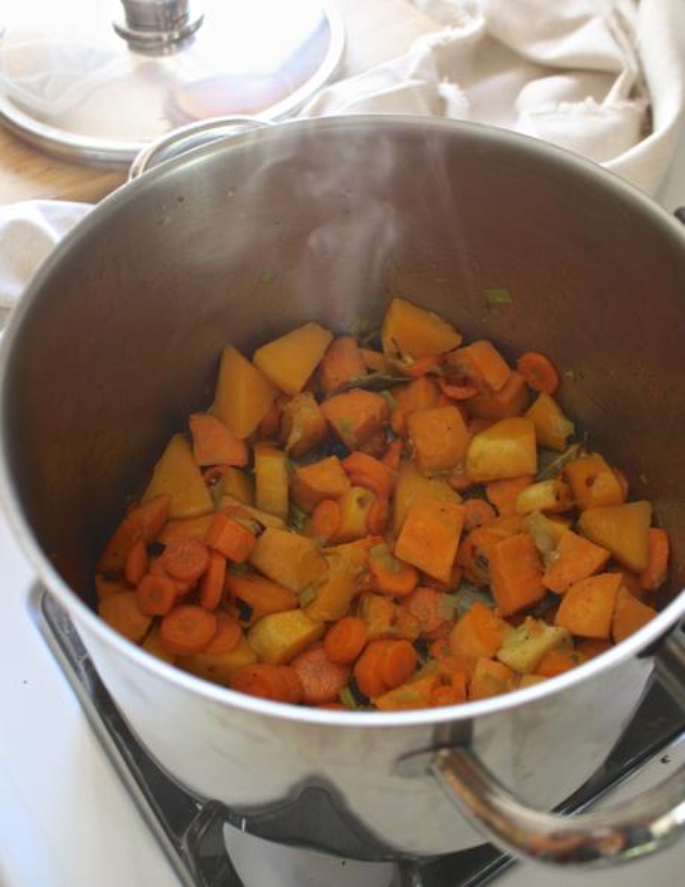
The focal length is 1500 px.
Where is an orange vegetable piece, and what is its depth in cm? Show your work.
Position in the image: (515, 573)
Opposite edges: (515, 534), (515, 611)
Size in pixels = 611 - 534 = 77 px
Physical size ≈ 3.2 cm
Distance = focal length * physical size / size in pixels = 1500 * 3.2 / 77 = 62.3 cm
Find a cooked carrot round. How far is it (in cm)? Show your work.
Position in the image: (188, 629)
Opposite edges: (160, 638), (216, 620)
Size in pixels = sqrt((216 - 160)^2 + (638 - 620)^2) = 59 px
Physical size ≈ 2.4 cm
Distance = focal length * physical size / size in pixels = 1500 * 2.4 / 59 = 61.0 cm
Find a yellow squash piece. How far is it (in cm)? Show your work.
Position in the image: (241, 394)
Opposite edges: (231, 346), (247, 436)
Size in pixels = sqrt((247 - 231)^2 + (436 - 346)^2) = 91 px
Physical size ≈ 4.1 cm
Distance = focal length * physical size / size in pixels = 1500 * 4.1 / 91 = 67.6 cm
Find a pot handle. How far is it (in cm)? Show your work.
Position in the image: (191, 140)
Opposite edges: (128, 170), (267, 121)
Size in pixels = sqrt((267 - 128)^2 + (170 - 121)^2) = 147 px
Physical size ≈ 6.5 cm
Distance = focal length * physical size / size in pixels = 1500 * 6.5 / 147 = 66.3 cm
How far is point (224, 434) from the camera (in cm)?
67.9
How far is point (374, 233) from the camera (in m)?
0.68
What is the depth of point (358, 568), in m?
0.64
